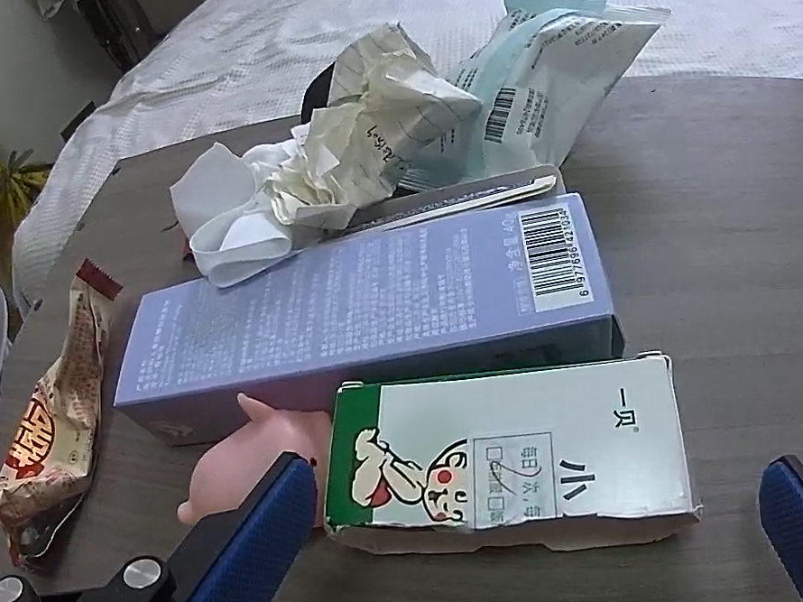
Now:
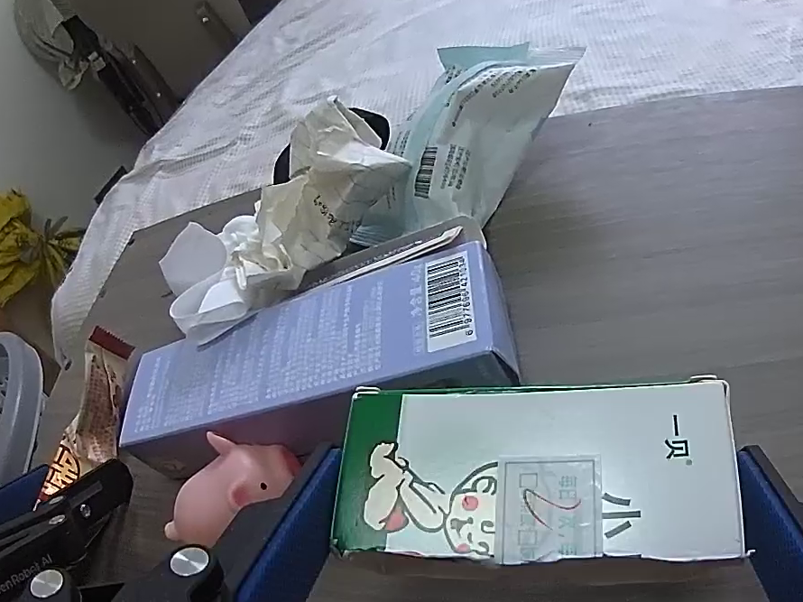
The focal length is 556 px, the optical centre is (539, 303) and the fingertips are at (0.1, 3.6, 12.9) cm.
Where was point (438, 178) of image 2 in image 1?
[515, 122]
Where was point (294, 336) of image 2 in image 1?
[355, 283]
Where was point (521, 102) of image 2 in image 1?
[599, 55]
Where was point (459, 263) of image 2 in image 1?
[560, 215]
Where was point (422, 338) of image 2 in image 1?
[527, 296]
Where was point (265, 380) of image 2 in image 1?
[318, 334]
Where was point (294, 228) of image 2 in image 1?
[347, 160]
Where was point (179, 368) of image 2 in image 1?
[196, 315]
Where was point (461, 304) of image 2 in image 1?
[569, 261]
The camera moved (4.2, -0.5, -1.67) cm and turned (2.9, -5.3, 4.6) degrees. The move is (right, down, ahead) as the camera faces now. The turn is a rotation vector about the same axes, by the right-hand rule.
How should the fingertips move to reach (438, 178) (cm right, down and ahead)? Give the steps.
In image 1: (515, 122)
Lens distortion: small
Without the rotation = (515, 122) rotated by (-2.9, 5.3, -4.6) degrees = (553, 153)
Shift in x = 553 - 438 = 115 px
Pixels from centre = 553 - 539 = 14 px
Depth = (focal length * move right - pixels from centre * move ahead) / shift = (556 * 4.2 - 14 * (-1.67)) / 115 = (2335.2 - (-23.38)) / 115 = 2358.58 / 115 = 20.5 cm
Right of the camera: about -3.8 cm
Down from the camera: about -4.8 cm
Offset = (right, down, depth) - fingertips = (-3.8, -4.8, 20.5) - (0.1, 3.6, 12.9) = (-3.9, -8.4, 7.6) cm
Would the fingertips close on that exact spot? no
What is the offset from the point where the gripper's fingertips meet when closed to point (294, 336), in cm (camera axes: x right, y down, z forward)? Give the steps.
In image 1: (355, 283)
Lens distortion: too large to triangulate
Depth by eye: about 16.6 cm
Right of the camera: about -7.9 cm
Down from the camera: about 1.0 cm
Offset = (right, down, depth) - fingertips = (-7.9, 1.0, 16.6) - (0.1, 3.6, 12.9) = (-8.0, -2.6, 3.7) cm
Would the fingertips close on that exact spot? no
